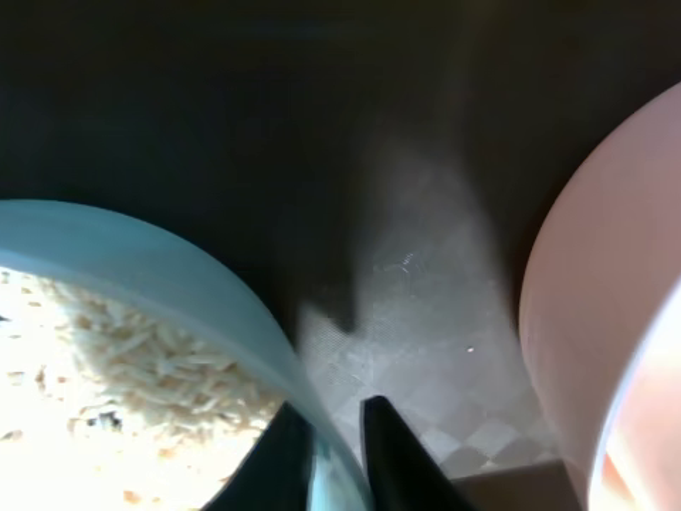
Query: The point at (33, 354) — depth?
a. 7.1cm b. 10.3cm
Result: b
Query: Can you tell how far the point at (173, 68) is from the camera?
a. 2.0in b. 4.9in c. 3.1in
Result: c
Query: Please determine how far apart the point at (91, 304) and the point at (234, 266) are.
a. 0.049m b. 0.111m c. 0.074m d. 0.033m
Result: d
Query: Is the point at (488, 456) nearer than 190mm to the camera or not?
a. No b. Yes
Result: b
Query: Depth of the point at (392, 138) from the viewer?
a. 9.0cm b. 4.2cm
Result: a
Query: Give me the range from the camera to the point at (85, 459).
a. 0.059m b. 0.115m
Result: b
